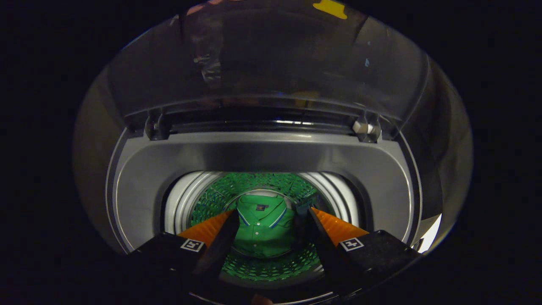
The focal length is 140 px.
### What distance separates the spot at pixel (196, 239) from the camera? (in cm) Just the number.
7.7

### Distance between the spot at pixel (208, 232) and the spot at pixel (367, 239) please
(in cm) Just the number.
12.6

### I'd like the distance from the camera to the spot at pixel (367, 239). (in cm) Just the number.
6.4

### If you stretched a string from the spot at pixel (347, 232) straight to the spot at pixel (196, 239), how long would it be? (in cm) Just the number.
12.2

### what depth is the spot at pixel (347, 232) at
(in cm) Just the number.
8.8

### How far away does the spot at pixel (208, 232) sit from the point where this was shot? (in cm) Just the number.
9.2

